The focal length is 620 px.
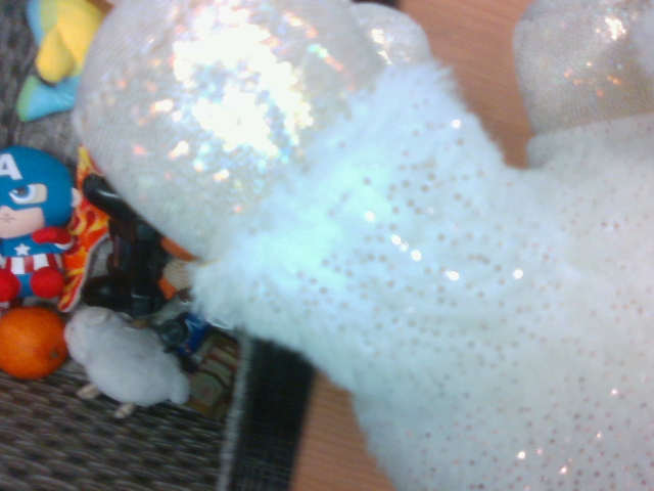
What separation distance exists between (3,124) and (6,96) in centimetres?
3.0

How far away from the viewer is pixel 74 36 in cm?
58.0

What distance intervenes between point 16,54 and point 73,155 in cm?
11.3

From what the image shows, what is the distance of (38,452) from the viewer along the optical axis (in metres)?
0.528

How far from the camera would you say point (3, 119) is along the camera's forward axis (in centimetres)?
65.4

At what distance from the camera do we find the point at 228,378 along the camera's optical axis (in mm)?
657

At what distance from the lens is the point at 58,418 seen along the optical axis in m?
0.591

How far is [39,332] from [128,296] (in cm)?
9.8

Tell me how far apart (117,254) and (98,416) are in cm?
16.1

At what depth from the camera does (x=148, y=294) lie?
2.081 feet

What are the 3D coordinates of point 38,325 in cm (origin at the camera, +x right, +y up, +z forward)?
(-29.7, -8.9, 64.0)

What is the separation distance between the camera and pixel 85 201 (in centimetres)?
62.9

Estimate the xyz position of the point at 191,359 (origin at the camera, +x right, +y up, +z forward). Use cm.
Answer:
(-14.5, -12.7, 65.7)

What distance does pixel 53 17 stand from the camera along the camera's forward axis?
1.897 ft

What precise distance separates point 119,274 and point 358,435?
47.1cm

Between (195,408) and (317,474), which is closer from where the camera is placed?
(317,474)

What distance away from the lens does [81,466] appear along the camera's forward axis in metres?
0.526

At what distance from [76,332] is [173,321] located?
0.324 feet

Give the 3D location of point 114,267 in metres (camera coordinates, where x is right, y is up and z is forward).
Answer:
(-0.218, -0.029, 0.635)
